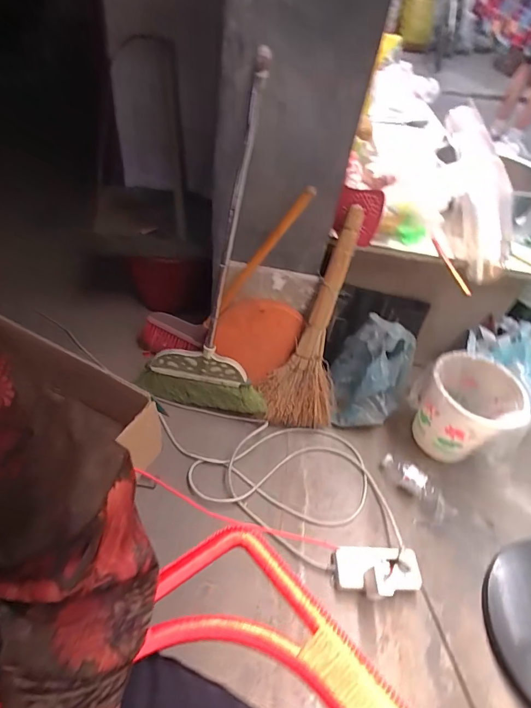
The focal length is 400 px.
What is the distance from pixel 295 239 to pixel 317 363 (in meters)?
0.304

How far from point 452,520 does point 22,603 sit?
3.210ft

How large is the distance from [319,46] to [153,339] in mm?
773

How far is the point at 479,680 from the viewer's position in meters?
0.770

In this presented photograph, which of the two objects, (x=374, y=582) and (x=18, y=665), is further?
(x=374, y=582)

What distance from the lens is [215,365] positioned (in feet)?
3.256

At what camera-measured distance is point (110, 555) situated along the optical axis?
0.301 metres

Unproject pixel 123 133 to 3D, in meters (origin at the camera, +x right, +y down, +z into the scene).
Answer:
(-0.403, -0.627, 1.147)

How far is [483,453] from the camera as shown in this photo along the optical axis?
3.647 feet

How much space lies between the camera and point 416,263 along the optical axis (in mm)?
1001

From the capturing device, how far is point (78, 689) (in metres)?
0.257

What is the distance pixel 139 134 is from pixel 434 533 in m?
1.294

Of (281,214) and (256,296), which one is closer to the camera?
(281,214)

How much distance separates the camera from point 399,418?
1.135m

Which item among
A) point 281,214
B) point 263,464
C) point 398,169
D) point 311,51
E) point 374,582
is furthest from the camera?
point 398,169

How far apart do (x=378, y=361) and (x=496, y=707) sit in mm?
712

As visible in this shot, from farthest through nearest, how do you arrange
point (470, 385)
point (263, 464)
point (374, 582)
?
point (470, 385), point (263, 464), point (374, 582)

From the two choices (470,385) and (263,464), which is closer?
(263,464)

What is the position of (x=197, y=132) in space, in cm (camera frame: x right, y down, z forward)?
(-16.6, -54.0, 98.3)

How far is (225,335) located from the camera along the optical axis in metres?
1.006

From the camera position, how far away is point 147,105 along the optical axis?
1.049 m

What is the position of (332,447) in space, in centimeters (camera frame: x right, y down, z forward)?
(17.4, 24.2, 104.6)

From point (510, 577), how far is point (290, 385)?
715 mm
